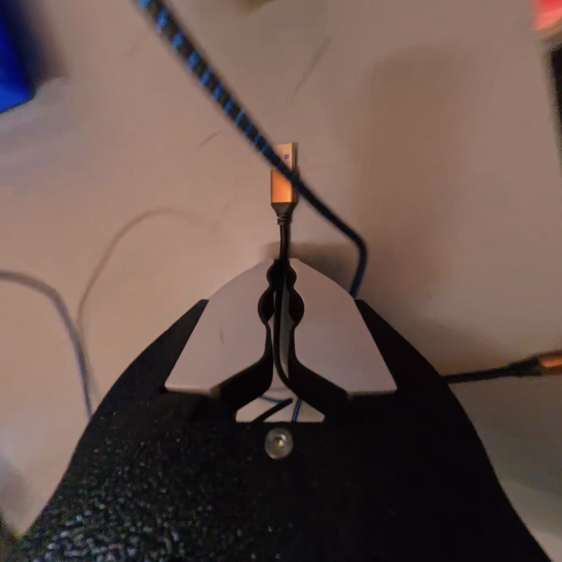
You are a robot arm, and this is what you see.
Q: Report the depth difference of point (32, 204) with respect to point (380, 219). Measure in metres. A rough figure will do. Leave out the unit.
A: 0.03
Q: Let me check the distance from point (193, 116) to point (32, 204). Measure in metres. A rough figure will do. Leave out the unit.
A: 0.13
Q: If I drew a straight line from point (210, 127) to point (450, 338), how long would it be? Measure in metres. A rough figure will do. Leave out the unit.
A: 0.19
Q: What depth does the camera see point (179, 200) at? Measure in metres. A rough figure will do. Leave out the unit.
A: 0.15
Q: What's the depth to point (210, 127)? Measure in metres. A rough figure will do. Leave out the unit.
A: 0.13
